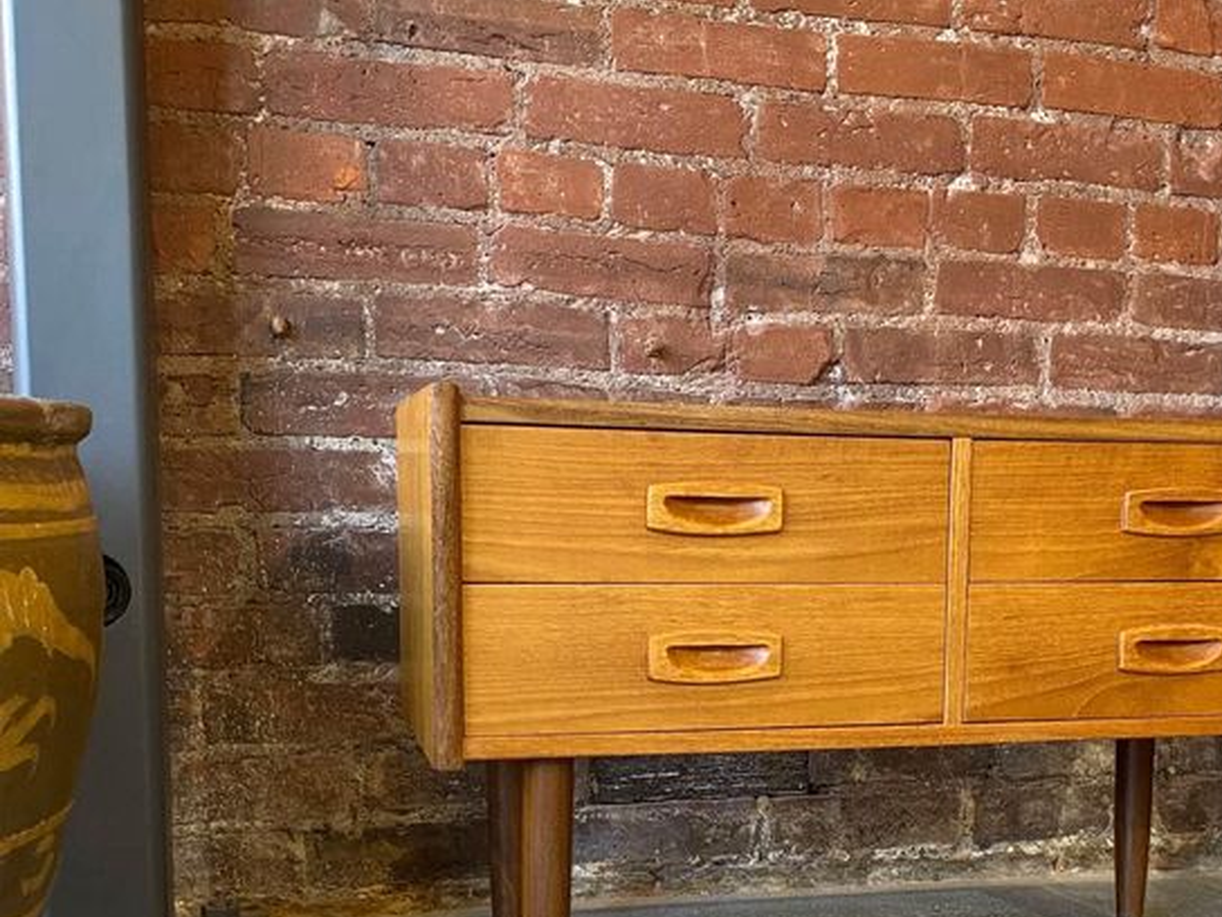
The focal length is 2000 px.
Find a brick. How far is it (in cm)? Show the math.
Location: (385, 91)
Edge pixels: (263, 79), (511, 104)
Size in the image = sqrt((511 - 263)^2 + (104 - 79)^2) = 249 px
Real size: about 21.3 cm
Distance from the camera = focal length * real size / size in the image = 2000 * 21.3 / 249 = 171.1 cm
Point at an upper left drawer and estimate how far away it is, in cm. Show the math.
Location: (699, 506)
Edge pixels: (461, 502), (946, 511)
Size in the image = sqrt((946 - 461)^2 + (511 - 502)^2) = 485 px
Real size: about 34.6 cm
Distance from the camera = focal length * real size / size in the image = 2000 * 34.6 / 485 = 142.7 cm
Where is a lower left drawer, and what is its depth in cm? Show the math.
Location: (695, 659)
Edge pixels: (466, 668), (942, 650)
Size in the image = sqrt((942 - 466)^2 + (668 - 650)^2) = 476 px
Real size: about 34.3 cm
Distance from the camera = focal length * real size / size in the image = 2000 * 34.3 / 476 = 144.1 cm
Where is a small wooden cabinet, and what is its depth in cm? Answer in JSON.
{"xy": [879, 605], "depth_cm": 147.6}
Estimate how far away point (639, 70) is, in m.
1.785
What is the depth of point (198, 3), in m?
1.668
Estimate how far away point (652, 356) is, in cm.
181.5
